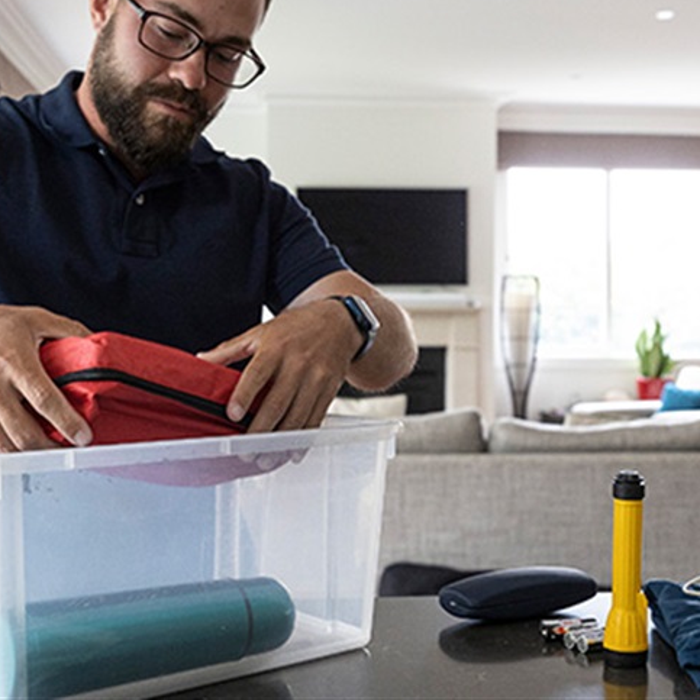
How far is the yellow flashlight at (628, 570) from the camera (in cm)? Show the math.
Edge pixels: (625, 470), (625, 667)
Physical size ≈ 16.8 cm
Size in the image = 667 − 470 = 197 px
Focal length ≈ 1220 px
Depth = focal length × physical size / size in the image = 1220 × 16.8 / 197 = 104.0 cm
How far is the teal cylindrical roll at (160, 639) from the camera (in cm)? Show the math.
Edge pixels: (25, 655), (296, 617)
Physical size ≈ 19.9 cm
Size in the image = √((296 − 25)² + (655 − 617)²) = 274 px
Depth = focal length × physical size / size in the image = 1220 × 19.9 / 274 = 88.6 cm
